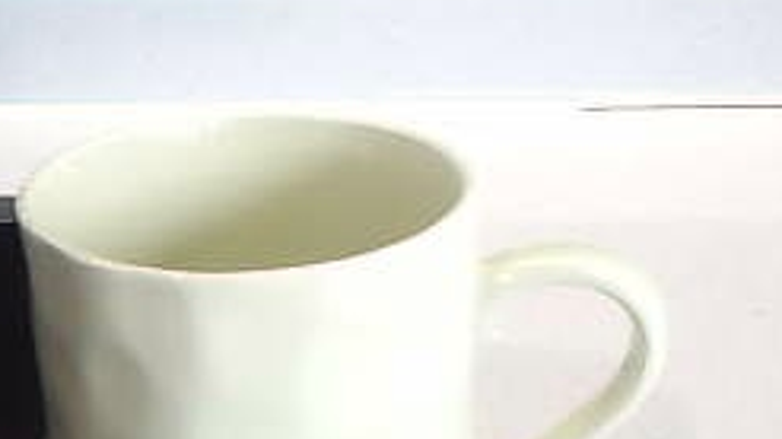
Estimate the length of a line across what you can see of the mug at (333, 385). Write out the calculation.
Real size: about 11.8 cm
Edge pixels: (47, 427), (661, 338)
Apparent size = sqrt((661 - 47)^2 + (427 - 338)^2) = 620 px
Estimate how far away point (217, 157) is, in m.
0.316
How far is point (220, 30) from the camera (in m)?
0.601
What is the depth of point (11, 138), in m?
0.579
